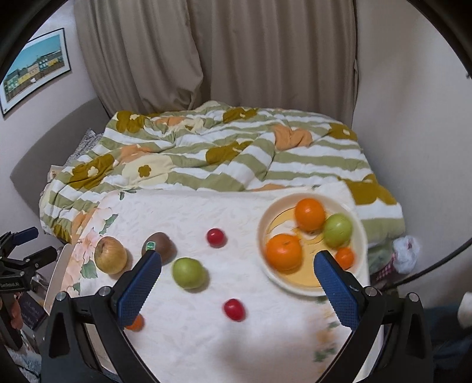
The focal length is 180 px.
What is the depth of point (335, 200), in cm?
31.2
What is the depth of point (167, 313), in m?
0.235
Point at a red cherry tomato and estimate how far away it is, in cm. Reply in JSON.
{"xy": [233, 307], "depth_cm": 22.1}
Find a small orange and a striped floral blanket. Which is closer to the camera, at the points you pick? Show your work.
Small orange: at (284, 254), depth ~ 24.3 cm
Striped floral blanket: at (217, 146), depth ~ 79.7 cm
Compare the depths: 24.3 < 79.7
Answer: small orange
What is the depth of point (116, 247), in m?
0.270
